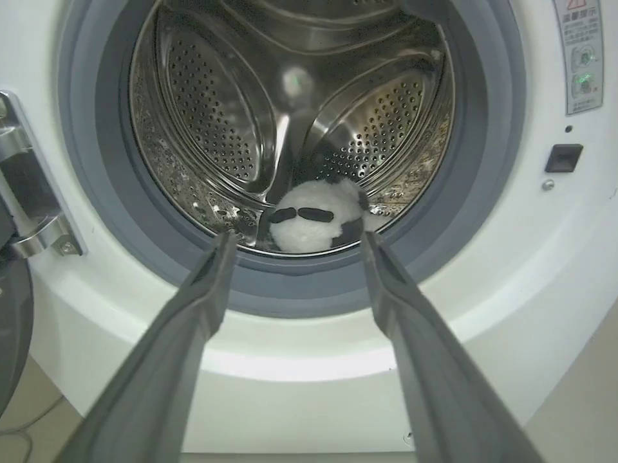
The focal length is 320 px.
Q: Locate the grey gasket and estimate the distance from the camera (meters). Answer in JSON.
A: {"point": [100, 179], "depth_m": 0.243}
